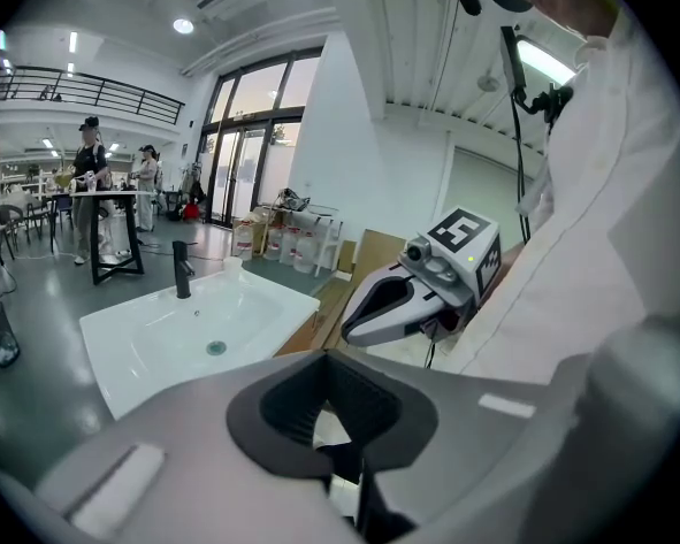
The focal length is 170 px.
Find the depth of pixel (213, 156).
Answer:
~3.18 meters
Judging from the image, how far is pixel (369, 252) from pixel (432, 188)?
Answer:
~1.29 meters
Hey, which is nearer the camera, pixel (420, 165) or pixel (251, 213)?
Answer:
pixel (420, 165)
what depth is pixel (432, 188) at
Answer:
~2.14 meters
Say whether pixel (354, 289) sits closer to the lens than pixel (486, 253) does. Yes or no?
Answer:
no
